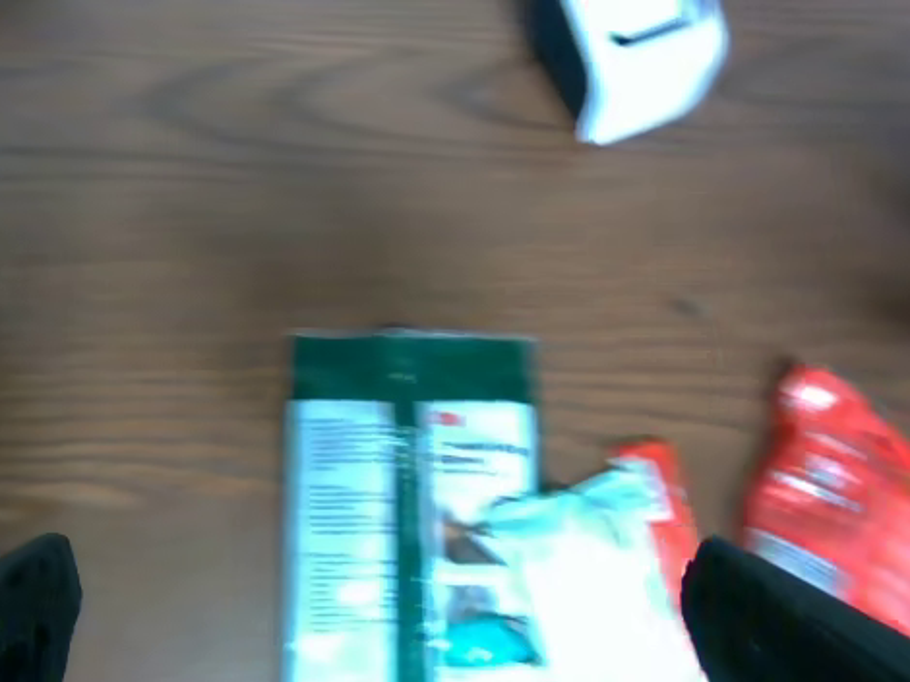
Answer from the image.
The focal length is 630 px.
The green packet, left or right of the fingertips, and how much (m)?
right by 0.020 m
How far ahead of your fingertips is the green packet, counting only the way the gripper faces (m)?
0.221 m
